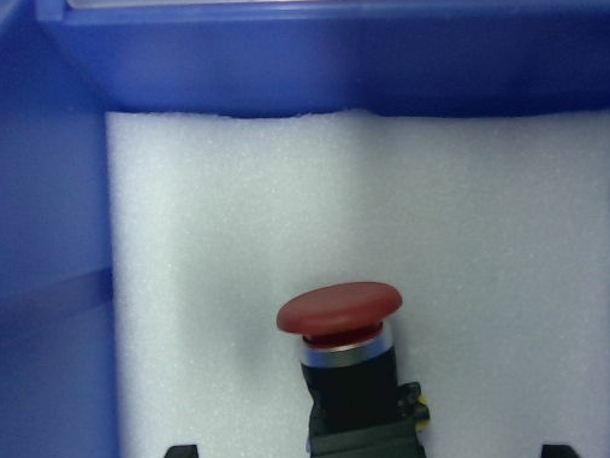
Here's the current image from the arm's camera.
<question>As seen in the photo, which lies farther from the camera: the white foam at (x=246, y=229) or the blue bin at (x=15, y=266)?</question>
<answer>white foam</answer>
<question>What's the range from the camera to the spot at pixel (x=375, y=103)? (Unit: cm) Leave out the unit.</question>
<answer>18.4</answer>
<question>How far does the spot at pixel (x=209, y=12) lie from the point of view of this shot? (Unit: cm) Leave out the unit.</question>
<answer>15.2</answer>
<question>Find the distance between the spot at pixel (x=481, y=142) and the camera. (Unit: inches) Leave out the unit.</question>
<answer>7.1</answer>
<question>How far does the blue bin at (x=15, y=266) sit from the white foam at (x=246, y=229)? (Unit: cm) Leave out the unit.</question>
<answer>7.1</answer>
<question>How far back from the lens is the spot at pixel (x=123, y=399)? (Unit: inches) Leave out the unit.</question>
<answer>7.8</answer>
